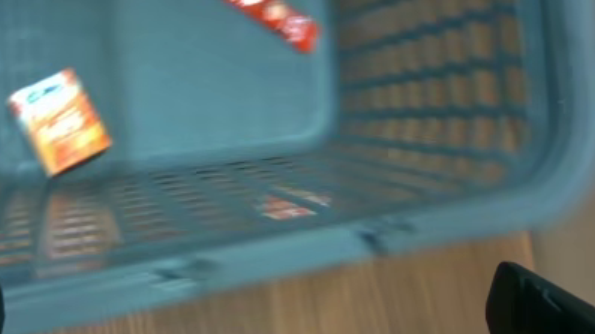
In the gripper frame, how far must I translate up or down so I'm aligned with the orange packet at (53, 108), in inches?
down: 3.7

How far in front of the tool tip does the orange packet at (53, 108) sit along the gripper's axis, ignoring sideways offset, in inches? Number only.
11.3

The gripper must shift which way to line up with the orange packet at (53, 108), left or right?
left

